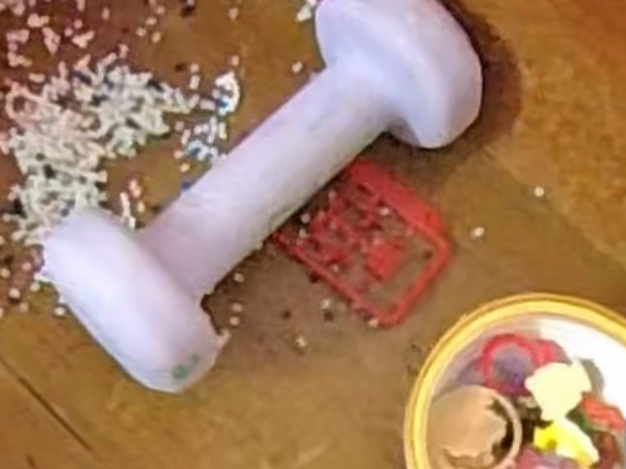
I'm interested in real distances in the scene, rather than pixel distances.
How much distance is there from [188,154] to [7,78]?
0.283 ft

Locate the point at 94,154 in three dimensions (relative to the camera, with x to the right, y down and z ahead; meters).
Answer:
(-0.092, -0.034, 0.484)

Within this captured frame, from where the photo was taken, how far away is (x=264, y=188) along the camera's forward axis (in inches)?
17.07

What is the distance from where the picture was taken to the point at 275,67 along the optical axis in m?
0.50

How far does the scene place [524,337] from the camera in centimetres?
44.3

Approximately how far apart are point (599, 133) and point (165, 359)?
184 millimetres

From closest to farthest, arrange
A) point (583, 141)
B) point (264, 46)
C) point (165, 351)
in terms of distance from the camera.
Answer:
1. point (165, 351)
2. point (583, 141)
3. point (264, 46)

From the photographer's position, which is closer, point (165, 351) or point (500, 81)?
point (165, 351)

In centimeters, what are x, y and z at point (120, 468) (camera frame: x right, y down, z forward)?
(-7.4, 9.0, 45.1)

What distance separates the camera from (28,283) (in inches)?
18.39

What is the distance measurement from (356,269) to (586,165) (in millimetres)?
100

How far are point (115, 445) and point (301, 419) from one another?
0.239 feet

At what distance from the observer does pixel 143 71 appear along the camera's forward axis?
499 mm

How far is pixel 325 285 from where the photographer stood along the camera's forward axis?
473 millimetres

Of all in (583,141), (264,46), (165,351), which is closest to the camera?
(165,351)

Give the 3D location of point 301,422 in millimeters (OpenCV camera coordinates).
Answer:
(-5, 73, 458)

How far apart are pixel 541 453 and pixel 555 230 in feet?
0.32

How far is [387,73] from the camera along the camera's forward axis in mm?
437

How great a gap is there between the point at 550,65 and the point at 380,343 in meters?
0.13

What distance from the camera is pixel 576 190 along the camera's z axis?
18.79 inches

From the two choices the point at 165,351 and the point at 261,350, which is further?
the point at 261,350

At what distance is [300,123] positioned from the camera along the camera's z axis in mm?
437

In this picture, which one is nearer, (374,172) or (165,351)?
(165,351)
